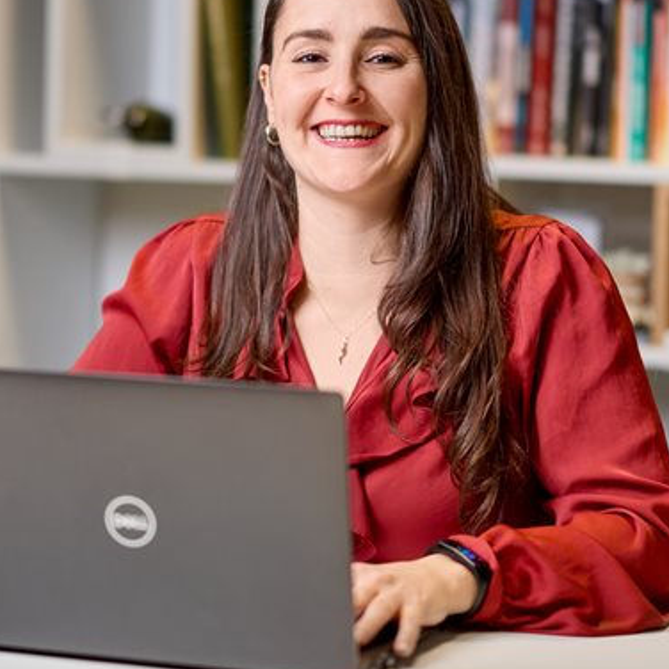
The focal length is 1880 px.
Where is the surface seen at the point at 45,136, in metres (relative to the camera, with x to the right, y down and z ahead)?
(-0.51, -0.35, 3.32)

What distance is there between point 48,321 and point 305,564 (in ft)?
7.16

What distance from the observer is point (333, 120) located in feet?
6.08

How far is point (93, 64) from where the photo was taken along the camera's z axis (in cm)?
329

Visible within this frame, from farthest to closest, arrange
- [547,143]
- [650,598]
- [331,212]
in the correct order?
[547,143] → [331,212] → [650,598]

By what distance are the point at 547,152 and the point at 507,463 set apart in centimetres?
128

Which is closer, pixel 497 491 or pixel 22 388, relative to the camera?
pixel 22 388

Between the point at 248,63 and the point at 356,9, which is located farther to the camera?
the point at 248,63

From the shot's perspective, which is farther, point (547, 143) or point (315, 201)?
point (547, 143)

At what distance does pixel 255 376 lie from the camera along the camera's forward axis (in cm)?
191

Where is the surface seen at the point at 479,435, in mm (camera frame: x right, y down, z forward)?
(135, 94, 1764)

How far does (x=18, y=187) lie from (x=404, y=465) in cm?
167

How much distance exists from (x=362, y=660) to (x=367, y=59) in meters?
0.73

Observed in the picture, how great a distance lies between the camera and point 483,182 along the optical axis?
1918mm

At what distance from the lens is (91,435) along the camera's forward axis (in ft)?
4.34

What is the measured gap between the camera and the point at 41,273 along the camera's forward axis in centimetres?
338

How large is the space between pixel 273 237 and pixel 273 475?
72cm

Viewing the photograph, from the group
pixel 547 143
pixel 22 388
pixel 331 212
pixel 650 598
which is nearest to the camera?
pixel 22 388

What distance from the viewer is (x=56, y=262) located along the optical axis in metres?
3.42

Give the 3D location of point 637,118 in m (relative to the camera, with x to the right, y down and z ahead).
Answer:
(0.47, -0.34, 2.92)

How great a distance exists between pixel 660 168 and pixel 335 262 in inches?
42.4

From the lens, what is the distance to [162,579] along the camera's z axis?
134 centimetres

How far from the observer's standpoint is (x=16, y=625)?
1.40 metres
